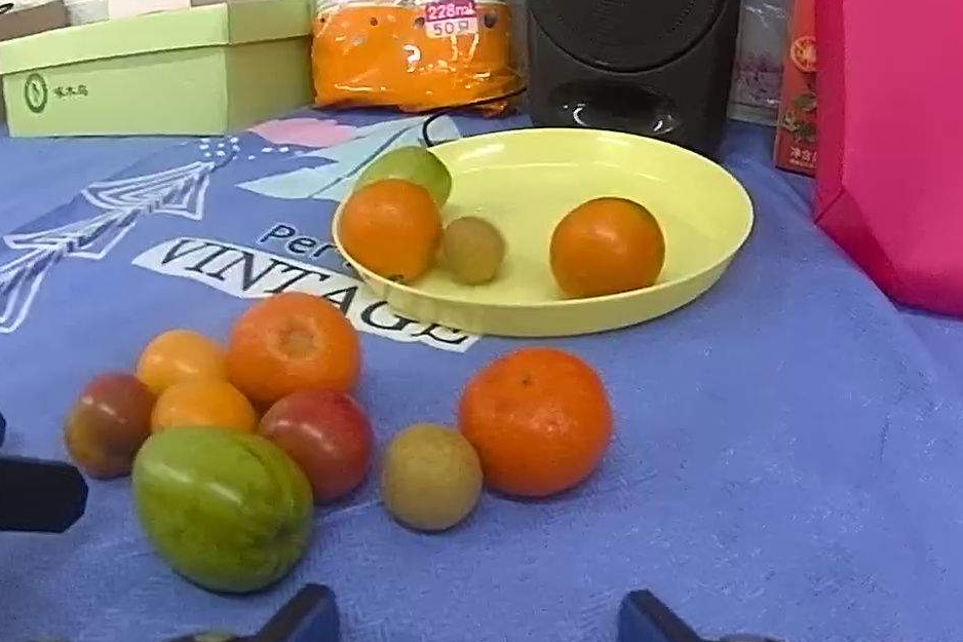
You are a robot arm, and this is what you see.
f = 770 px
1. Tell me the width of the small brown fruit at 432,476 in the real world. Answer in centimetres. Tell me briefly.
Somewhere near 2.7 cm.
2. Range to the small brown fruit at 432,476, in centimetres? Tell me briefly.
19.4 cm.
3. The big green fruit at 221,503 to the small brown fruit at 432,476, how far, in centimetres? Tell me briefly.
~5.4 cm
